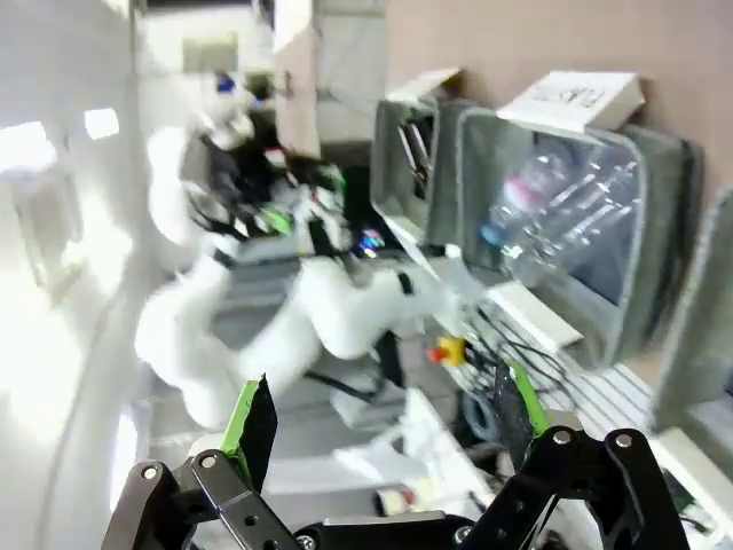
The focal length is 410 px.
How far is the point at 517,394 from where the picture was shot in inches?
4.57

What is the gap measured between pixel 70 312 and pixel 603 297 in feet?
9.68

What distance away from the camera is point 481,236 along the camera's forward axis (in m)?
0.56

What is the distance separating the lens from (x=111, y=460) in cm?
241.1

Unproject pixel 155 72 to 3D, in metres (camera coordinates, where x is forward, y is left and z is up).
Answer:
(4.283, 2.644, 2.616)

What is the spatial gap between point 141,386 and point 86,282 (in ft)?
4.05

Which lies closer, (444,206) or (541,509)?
(541,509)

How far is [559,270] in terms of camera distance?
1.506 ft

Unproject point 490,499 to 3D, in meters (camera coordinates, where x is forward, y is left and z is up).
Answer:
(0.835, -0.283, -0.495)

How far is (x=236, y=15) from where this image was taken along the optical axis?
435.9cm

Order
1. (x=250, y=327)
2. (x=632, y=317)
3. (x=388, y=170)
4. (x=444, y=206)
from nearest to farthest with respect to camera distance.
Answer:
1. (x=632, y=317)
2. (x=444, y=206)
3. (x=388, y=170)
4. (x=250, y=327)

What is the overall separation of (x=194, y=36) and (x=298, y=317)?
5129 millimetres

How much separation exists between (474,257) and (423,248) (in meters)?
0.11

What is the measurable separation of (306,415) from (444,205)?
343.0 centimetres

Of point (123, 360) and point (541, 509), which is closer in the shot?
point (541, 509)

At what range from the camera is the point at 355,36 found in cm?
205.3

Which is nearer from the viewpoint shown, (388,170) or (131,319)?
(388,170)

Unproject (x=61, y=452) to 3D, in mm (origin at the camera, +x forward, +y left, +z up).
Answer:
(1790, 1755, -976)

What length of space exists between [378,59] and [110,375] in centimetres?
294.4

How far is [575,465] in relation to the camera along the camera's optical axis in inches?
3.59

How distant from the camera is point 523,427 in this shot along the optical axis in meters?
0.11

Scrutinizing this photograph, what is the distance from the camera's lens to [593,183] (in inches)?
14.81

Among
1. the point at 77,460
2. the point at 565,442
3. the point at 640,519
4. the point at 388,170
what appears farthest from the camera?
the point at 77,460
